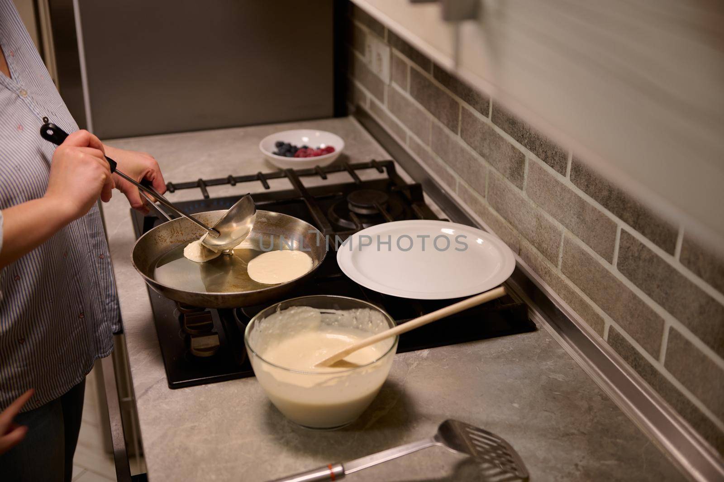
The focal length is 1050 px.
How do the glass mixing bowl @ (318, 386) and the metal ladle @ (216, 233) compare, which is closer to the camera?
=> the glass mixing bowl
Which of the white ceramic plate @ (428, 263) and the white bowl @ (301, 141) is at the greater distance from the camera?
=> the white bowl
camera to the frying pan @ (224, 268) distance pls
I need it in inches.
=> 56.6 in
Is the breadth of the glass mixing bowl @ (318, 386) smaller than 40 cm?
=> yes
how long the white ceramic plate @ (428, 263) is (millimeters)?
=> 254 mm
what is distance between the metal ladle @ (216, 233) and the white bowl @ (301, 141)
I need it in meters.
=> 0.598 m
